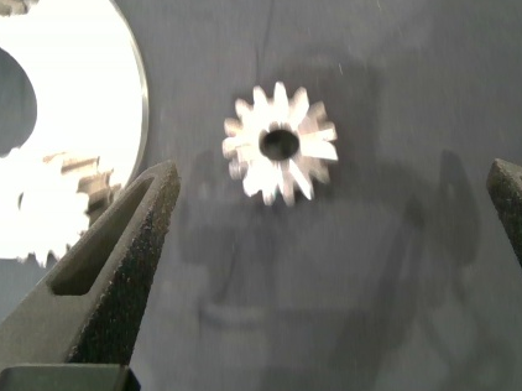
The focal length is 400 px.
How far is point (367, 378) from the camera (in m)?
0.195
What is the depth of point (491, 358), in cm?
19.0
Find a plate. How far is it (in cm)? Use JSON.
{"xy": [68, 104], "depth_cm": 16.2}
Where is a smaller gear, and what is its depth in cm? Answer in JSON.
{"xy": [280, 144], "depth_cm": 15.0}
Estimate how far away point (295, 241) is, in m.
0.181
